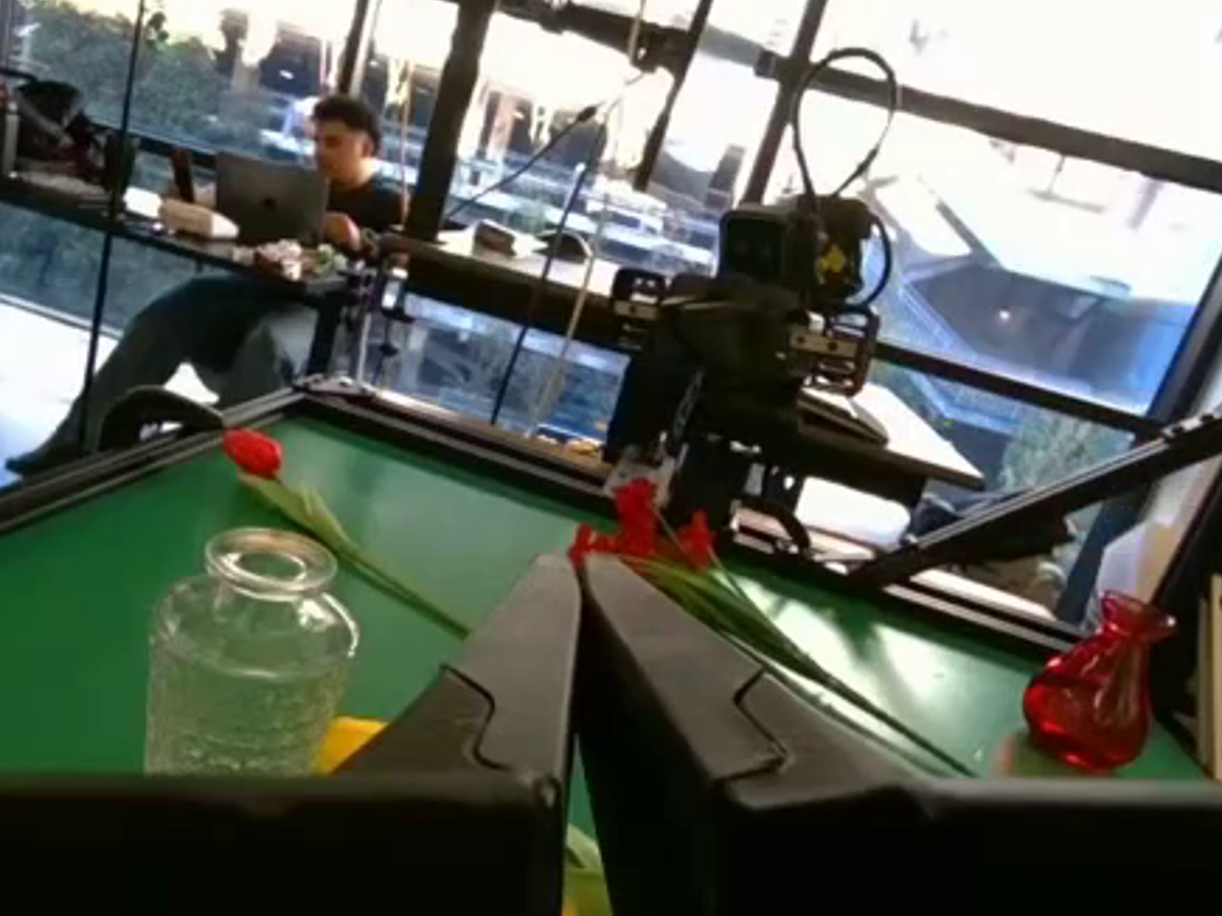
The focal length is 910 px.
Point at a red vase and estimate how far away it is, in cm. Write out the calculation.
Location: (1085, 701)
Opposite edges: (1063, 760), (1142, 601)
Size in pixels = √((1142 - 1063)² + (760 - 601)²) = 178 px
Actual size ≈ 11.5 cm
Distance = focal length · actual size / size in pixels = 910 · 11.5 / 178 = 58.8 cm
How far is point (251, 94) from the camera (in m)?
3.44
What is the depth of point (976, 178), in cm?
311.6
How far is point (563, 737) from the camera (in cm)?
6.5
